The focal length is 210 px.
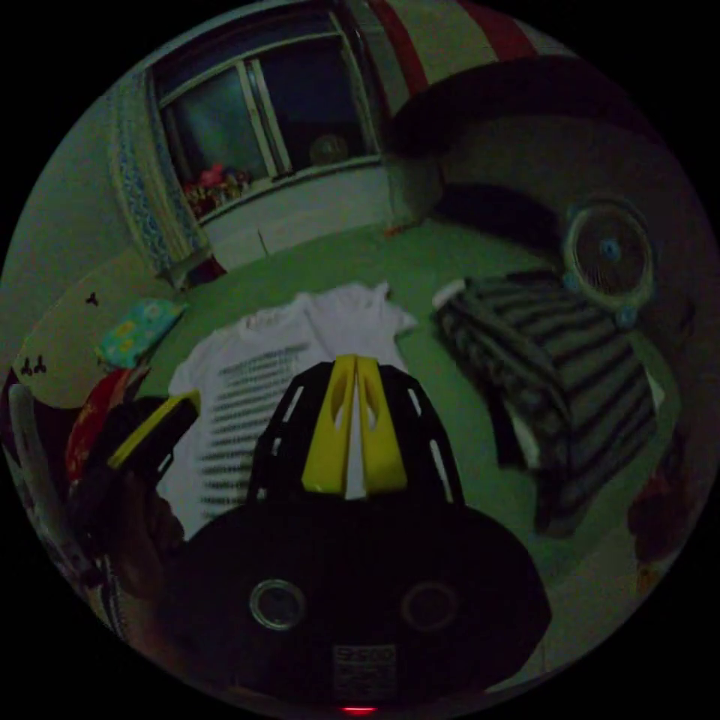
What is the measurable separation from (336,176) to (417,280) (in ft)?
4.53

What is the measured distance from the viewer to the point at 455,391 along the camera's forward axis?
0.38 m

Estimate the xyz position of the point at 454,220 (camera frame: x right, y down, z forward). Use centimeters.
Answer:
(65.5, -103.7, 121.0)

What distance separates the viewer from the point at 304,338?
573 millimetres

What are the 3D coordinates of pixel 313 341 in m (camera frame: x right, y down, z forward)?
(-0.131, -0.069, 0.556)

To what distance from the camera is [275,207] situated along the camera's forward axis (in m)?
1.33

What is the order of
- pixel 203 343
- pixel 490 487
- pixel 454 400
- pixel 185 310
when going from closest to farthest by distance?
pixel 490 487 < pixel 454 400 < pixel 203 343 < pixel 185 310

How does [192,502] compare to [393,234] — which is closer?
[192,502]

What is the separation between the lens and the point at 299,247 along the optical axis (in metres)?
1.42

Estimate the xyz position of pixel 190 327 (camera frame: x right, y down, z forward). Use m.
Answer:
(-0.920, -0.214, 0.909)

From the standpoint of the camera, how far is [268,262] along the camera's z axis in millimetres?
1322

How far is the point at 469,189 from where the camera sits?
1.03 m

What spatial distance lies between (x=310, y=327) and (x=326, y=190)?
147.5 cm

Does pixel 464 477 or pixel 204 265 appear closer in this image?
pixel 464 477

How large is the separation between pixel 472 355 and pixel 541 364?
12.6 cm

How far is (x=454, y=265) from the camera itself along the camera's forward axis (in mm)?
725

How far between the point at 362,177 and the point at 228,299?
1387 millimetres

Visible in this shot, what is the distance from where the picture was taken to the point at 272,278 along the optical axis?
103.9 cm

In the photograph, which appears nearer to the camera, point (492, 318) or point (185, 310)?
point (492, 318)

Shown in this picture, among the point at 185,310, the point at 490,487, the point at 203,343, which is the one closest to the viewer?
the point at 490,487

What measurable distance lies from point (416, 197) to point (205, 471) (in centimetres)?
212.6

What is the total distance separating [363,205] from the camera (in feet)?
4.71

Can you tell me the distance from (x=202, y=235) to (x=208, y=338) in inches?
52.86
